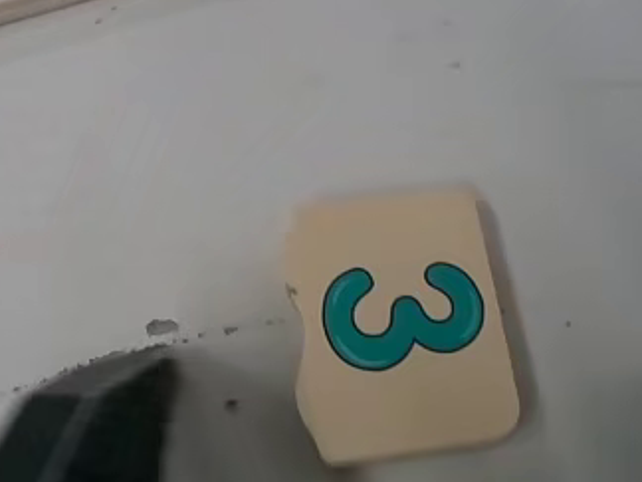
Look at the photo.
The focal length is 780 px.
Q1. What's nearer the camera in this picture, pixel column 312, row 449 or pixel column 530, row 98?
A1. pixel column 312, row 449

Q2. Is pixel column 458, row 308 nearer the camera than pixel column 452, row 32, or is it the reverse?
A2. pixel column 458, row 308

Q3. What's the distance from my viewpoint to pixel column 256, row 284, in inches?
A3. 4.3

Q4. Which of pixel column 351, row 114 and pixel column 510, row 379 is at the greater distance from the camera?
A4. pixel column 351, row 114

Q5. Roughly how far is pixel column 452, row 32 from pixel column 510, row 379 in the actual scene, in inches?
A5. 2.3

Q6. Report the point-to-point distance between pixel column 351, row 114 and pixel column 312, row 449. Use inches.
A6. 2.0

